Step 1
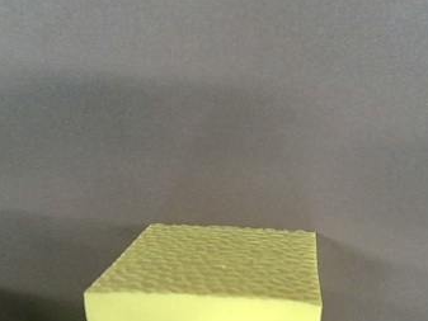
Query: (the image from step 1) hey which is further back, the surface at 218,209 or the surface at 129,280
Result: Comparing how far the surface at 218,209 and the surface at 129,280 are from the camera, the farther is the surface at 218,209.
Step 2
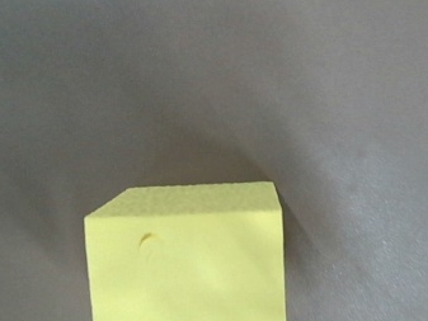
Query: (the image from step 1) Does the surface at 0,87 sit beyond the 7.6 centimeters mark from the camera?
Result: Yep
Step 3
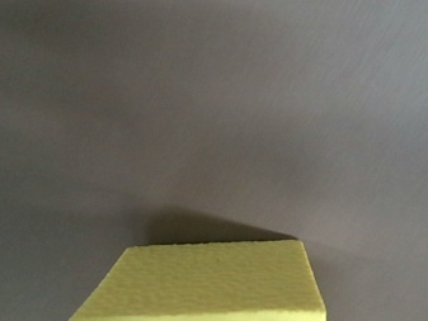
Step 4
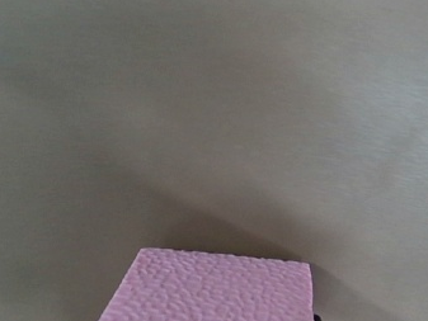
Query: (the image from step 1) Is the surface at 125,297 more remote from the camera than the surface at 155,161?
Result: Nope
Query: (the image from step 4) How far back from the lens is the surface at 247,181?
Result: The image puts the surface at 247,181 at a depth of 17.3 centimeters.
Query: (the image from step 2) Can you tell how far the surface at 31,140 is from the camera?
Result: The surface at 31,140 lies at roughly 20.6 centimeters from the camera.
